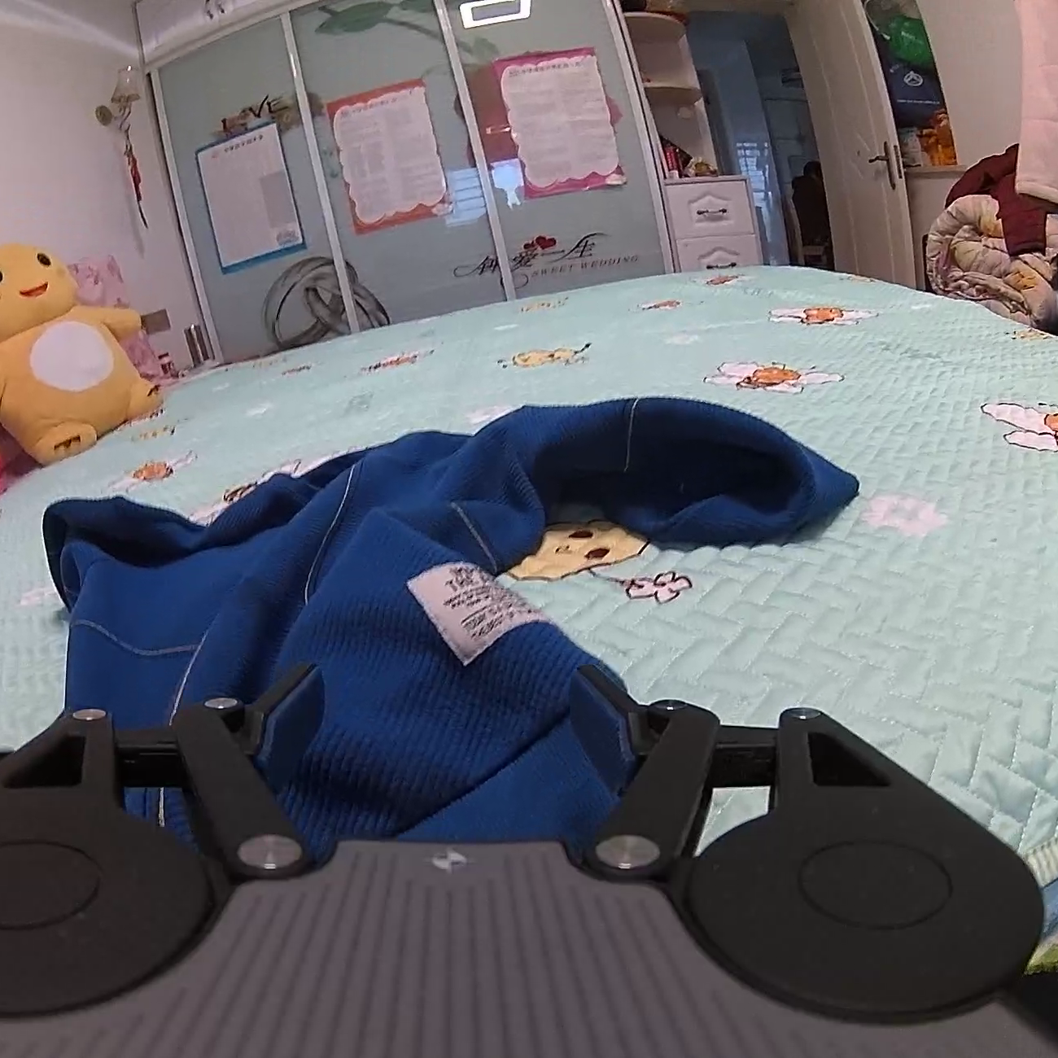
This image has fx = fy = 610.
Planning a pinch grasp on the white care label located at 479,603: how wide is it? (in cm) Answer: around 2.9 centimeters
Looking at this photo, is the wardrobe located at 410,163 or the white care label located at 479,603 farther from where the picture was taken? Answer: the wardrobe
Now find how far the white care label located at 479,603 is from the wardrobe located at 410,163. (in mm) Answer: around 2498 millimeters
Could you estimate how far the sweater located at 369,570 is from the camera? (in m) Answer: around 0.239 meters
